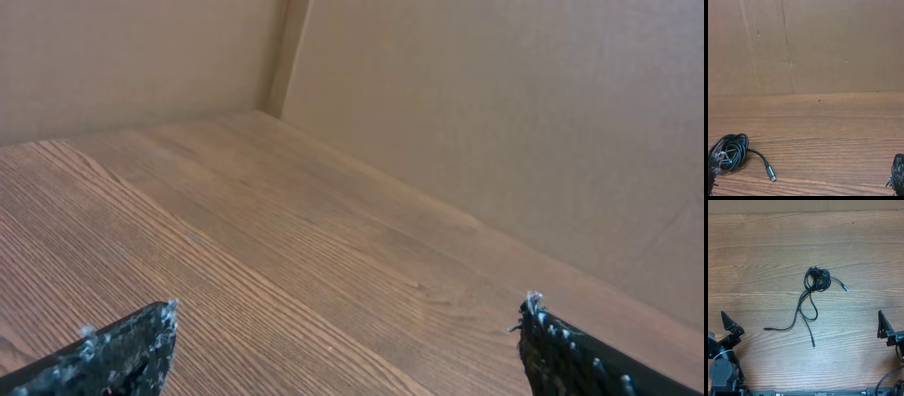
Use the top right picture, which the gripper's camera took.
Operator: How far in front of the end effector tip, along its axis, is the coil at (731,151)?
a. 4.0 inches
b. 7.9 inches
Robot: b
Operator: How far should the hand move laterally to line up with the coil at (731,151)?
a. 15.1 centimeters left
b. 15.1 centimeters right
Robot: a
